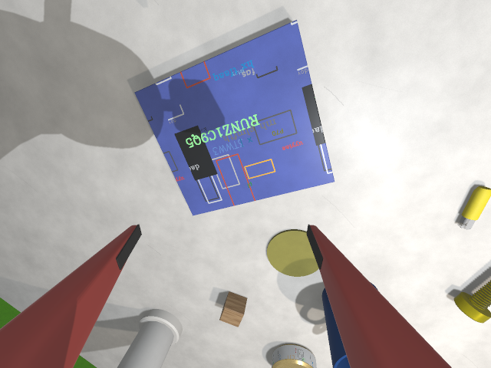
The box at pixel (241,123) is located 0.186 m from the end effector's fingertips.
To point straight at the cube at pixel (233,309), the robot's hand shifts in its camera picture down.
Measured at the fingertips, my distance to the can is 0.433 m.
